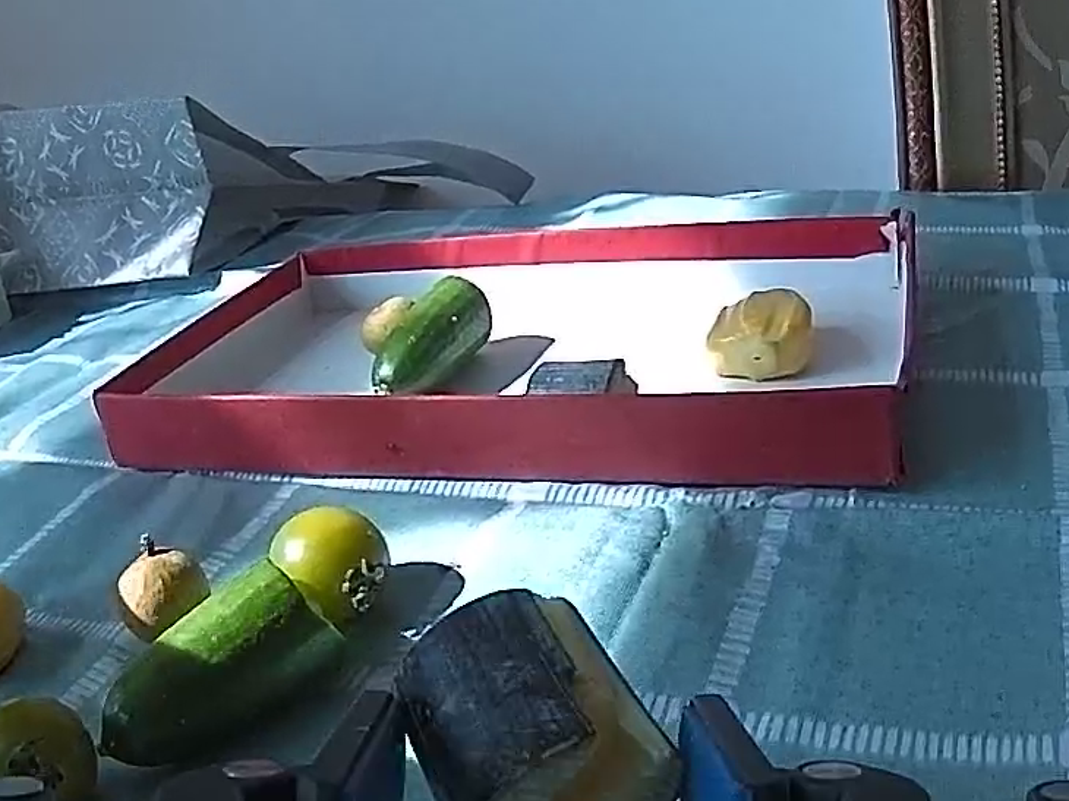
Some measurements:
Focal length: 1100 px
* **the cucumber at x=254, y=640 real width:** 0.031m.
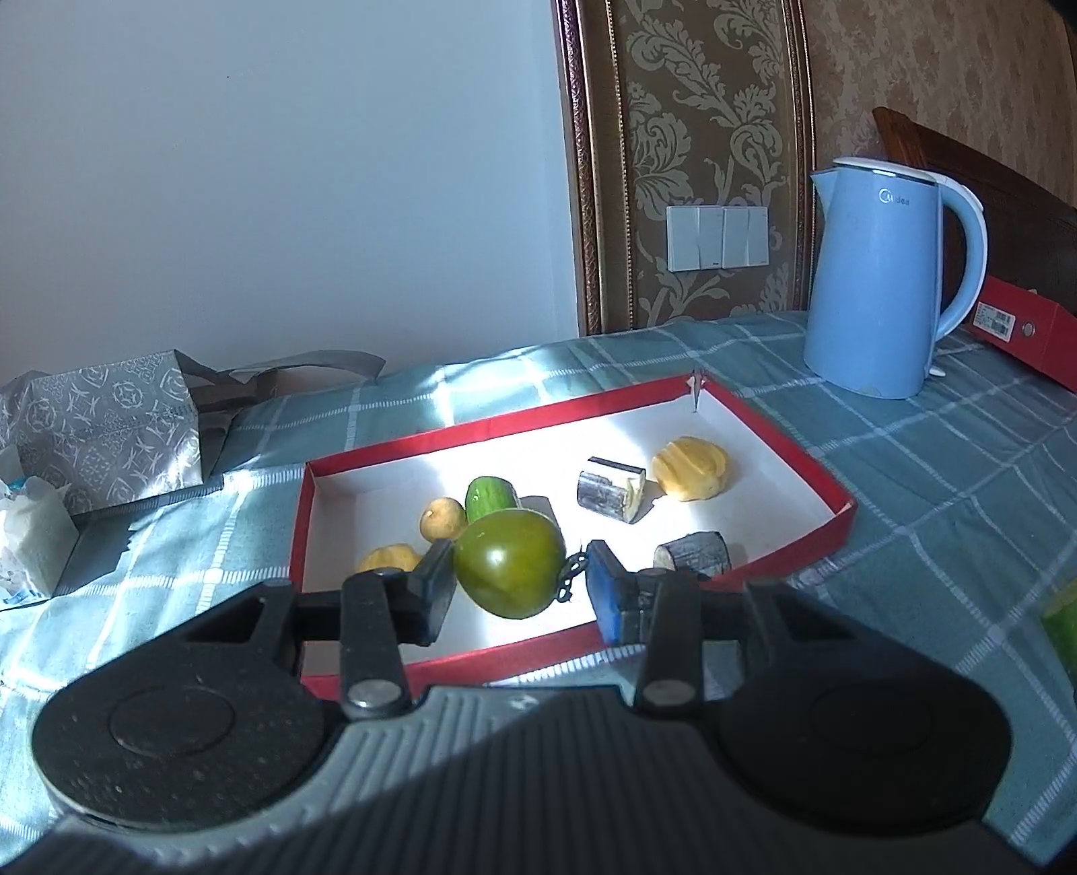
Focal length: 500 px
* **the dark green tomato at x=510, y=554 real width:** 0.031m.
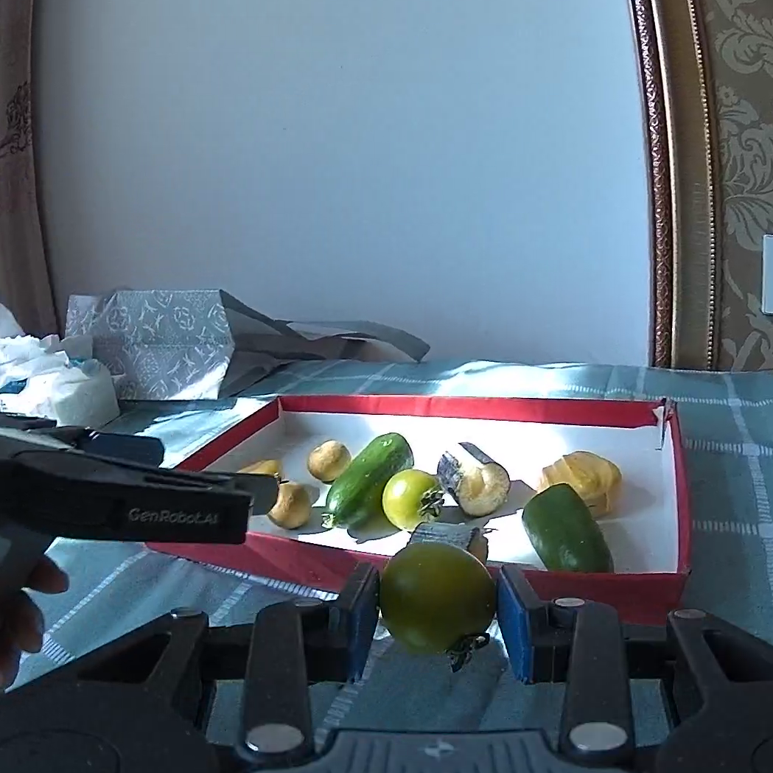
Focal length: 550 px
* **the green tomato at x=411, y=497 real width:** 0.034m.
